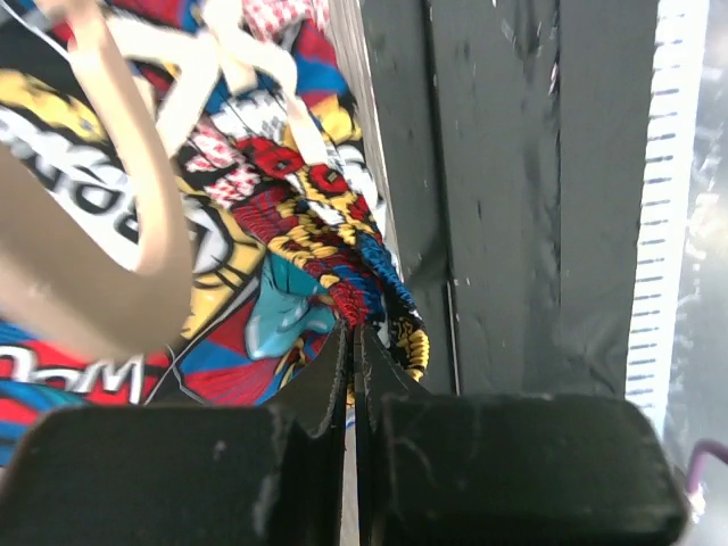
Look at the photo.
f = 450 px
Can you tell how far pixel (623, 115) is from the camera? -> 220 mm
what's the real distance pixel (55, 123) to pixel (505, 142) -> 223 mm
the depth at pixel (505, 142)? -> 228 mm
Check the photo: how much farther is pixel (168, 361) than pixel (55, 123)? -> 42 mm
